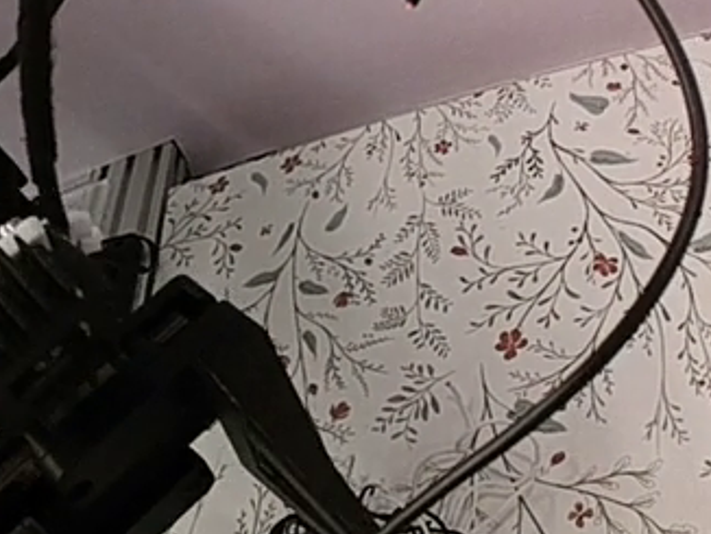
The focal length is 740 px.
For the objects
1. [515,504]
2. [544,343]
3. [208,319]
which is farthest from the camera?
[544,343]

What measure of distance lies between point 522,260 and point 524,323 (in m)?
0.05

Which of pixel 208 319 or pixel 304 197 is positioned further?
pixel 304 197

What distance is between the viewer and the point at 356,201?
53.2 centimetres

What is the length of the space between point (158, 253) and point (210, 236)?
0.154ft

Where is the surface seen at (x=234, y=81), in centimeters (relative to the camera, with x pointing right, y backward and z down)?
(-10.3, -62.8, -16.2)

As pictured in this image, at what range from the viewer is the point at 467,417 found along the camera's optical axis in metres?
0.39

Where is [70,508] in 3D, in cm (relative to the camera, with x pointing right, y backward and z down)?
(-7.3, -17.6, 6.3)

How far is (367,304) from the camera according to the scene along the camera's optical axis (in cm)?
46.8

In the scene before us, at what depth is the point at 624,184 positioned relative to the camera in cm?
46.1

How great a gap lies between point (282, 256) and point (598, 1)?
1.112 ft

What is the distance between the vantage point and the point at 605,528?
329 millimetres

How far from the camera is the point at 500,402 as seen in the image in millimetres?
392

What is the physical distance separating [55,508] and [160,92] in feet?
1.69

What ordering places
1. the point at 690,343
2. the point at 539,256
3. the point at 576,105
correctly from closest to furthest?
1. the point at 690,343
2. the point at 539,256
3. the point at 576,105

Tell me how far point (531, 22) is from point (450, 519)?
1.365 feet

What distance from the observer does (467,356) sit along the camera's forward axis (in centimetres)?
41.8

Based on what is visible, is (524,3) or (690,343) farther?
(524,3)

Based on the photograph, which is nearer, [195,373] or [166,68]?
[195,373]

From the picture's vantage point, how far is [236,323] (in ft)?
0.66

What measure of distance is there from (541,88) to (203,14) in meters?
0.28

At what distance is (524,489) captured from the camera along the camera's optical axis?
35.6cm

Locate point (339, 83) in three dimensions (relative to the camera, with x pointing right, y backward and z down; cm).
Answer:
(-1.2, -63.2, -15.8)
